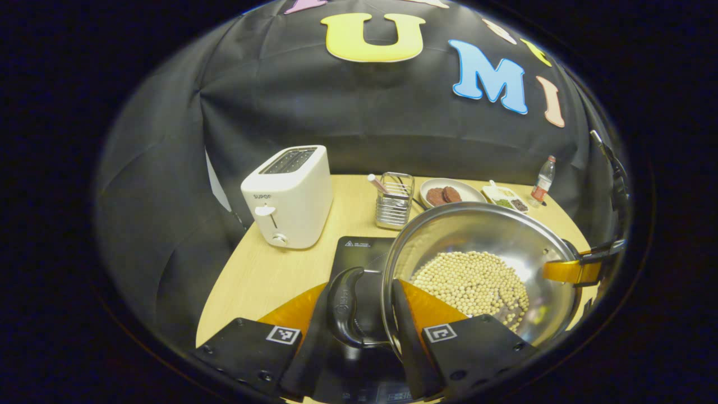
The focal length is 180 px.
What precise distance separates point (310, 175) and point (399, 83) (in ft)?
1.427

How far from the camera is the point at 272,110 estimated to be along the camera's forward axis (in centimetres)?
48.6

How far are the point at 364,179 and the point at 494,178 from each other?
0.558 meters

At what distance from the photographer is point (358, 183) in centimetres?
60.9

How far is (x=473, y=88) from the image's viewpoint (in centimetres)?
38.4

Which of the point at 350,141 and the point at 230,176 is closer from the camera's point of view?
the point at 350,141

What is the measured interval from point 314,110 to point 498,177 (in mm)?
782

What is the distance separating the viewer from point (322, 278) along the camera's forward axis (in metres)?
0.305

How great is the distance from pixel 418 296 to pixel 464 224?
16.4 centimetres

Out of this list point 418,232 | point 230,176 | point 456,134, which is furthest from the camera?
point 230,176

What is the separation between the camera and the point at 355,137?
1.840ft

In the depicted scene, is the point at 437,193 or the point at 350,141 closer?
the point at 437,193

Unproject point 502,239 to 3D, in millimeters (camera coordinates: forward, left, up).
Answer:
(210, -226, -62)

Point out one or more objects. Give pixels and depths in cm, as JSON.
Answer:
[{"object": "black induction cooktop", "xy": [359, 252], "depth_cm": 29.7}, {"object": "shiny steel pot", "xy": [477, 236], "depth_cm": 22.5}]

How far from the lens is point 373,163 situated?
2.058 ft

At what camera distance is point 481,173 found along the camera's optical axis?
595mm

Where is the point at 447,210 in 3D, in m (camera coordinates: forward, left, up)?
(0.212, -0.114, -0.008)

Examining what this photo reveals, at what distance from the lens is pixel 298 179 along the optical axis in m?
0.285
